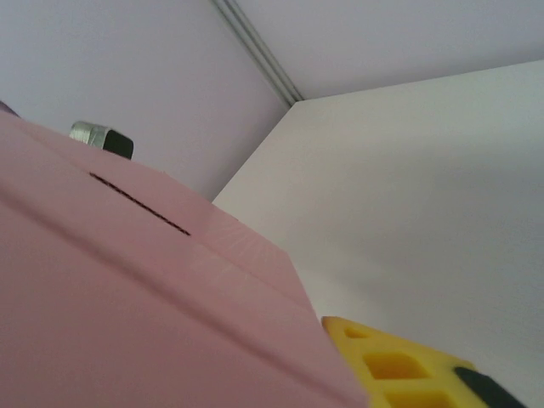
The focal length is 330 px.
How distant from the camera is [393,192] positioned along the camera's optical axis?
0.405 metres

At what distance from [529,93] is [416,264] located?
244 mm

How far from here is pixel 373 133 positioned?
514 mm

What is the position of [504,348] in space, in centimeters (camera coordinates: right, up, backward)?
(16.5, -10.4, -23.5)

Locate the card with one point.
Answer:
(127,297)

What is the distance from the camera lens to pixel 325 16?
0.579 meters

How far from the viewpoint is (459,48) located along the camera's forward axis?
479 mm

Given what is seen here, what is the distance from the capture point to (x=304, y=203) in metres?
0.508

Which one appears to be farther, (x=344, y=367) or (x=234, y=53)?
(x=234, y=53)

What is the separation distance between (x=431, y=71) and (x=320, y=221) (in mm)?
321

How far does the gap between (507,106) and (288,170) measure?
33.6 cm

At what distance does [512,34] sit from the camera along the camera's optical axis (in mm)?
423

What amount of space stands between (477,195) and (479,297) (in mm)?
111

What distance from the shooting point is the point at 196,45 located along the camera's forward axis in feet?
2.256

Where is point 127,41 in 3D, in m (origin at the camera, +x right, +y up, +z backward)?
(-0.276, 0.308, -0.624)

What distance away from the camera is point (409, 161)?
0.424 metres

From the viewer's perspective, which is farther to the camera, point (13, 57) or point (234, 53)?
point (234, 53)

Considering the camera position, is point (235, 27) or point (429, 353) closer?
point (429, 353)
